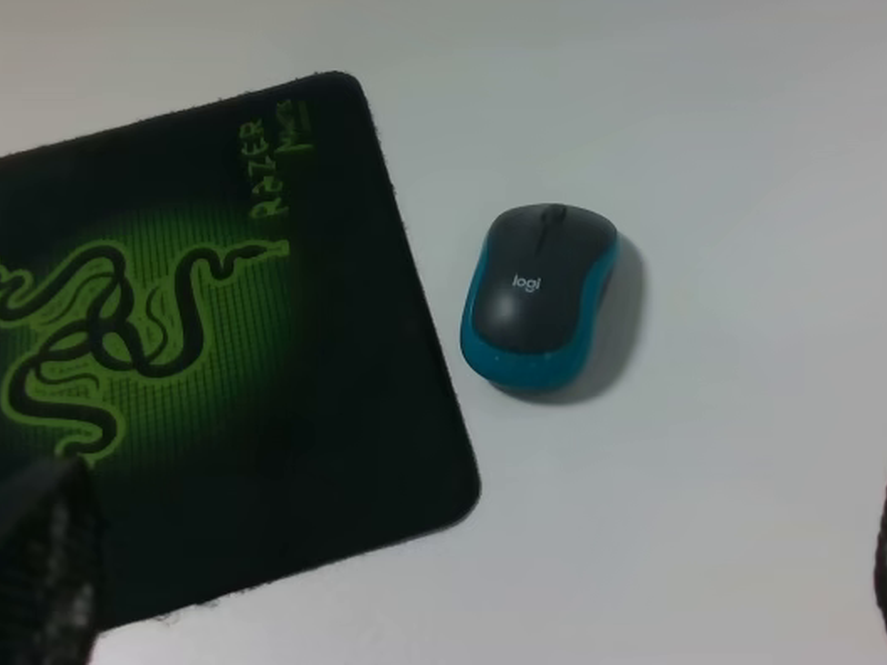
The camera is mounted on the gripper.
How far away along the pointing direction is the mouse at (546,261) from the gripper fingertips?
Still 0.277 metres.
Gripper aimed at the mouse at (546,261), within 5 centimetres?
No
